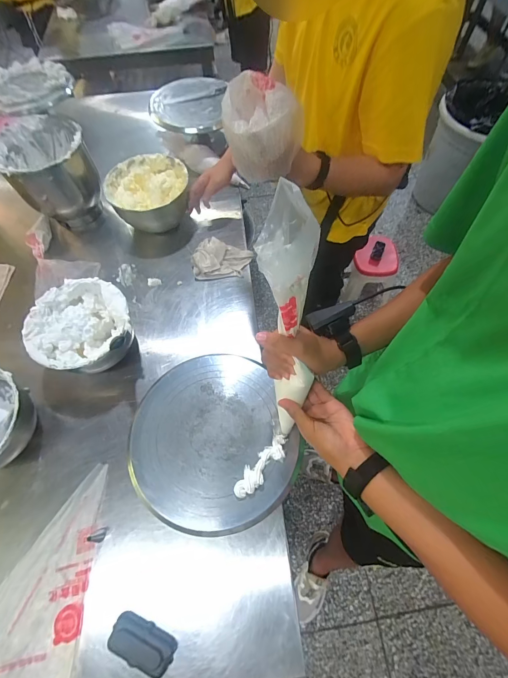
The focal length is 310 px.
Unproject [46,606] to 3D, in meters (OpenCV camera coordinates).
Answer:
(-0.356, 0.458, 0.542)

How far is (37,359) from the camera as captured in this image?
2.026 ft

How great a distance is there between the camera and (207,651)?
0.507 m

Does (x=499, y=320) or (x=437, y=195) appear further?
(x=437, y=195)

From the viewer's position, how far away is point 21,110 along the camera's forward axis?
3.123ft

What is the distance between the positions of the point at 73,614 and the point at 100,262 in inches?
30.15

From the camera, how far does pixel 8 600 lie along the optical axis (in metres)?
0.546

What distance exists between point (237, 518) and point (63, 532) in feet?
1.149

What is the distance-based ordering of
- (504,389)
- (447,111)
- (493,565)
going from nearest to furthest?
1. (504,389)
2. (493,565)
3. (447,111)

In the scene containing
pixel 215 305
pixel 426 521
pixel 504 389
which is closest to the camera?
pixel 504 389

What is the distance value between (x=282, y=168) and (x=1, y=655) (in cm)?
92.7

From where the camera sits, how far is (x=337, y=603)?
3.591 feet

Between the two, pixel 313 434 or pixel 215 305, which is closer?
pixel 313 434

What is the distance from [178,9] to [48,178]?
1.308m

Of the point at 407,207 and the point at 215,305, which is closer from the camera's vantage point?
the point at 215,305

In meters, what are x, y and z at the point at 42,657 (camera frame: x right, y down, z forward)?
(-0.342, 0.515, 0.512)

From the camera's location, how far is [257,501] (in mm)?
486

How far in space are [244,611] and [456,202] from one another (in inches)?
27.40

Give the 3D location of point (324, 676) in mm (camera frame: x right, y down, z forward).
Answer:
(233, 1108, 1011)

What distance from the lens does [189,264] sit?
843mm

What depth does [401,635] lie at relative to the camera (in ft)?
3.425

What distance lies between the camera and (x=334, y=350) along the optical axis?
1.415ft

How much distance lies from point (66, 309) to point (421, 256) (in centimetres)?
179.9
